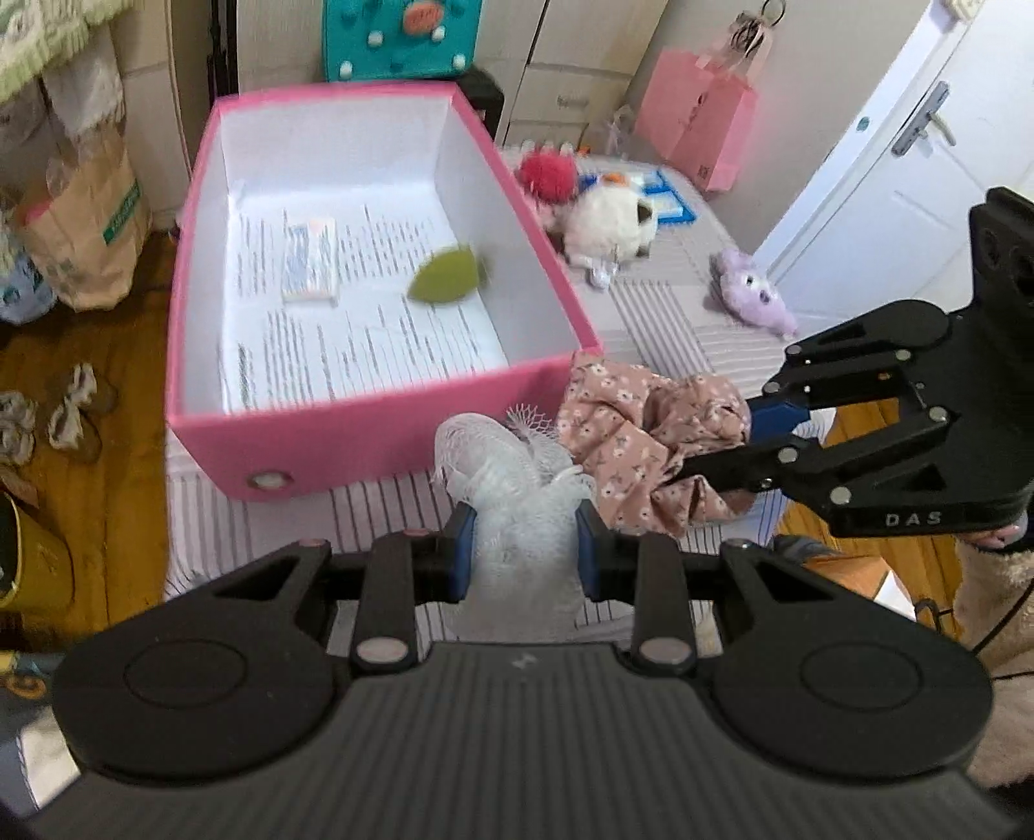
(1) If I stand where the camera is, which way do I move my hand to go from the white fluffy toy to the green sponge, right or left?
[A] right
[B] left
Solution: [B] left
(2) Should someone behind the camera, looking the same way, grab the pink box at pixel 282,421 with their left or right hand if they want to reach across their body?
[A] left
[B] right
Solution: [B] right
(3) If this photo is mirrored horizontally, which side of the green sponge will the white fluffy toy be on, left or right?
[A] right
[B] left
Solution: [B] left
(4) Suppose two copies of the pink box at pixel 282,421 slid sideways at the same speed in opposite directions. Which way, right or left, is the one that exits the photo last going?
[A] right
[B] left
Solution: [A] right
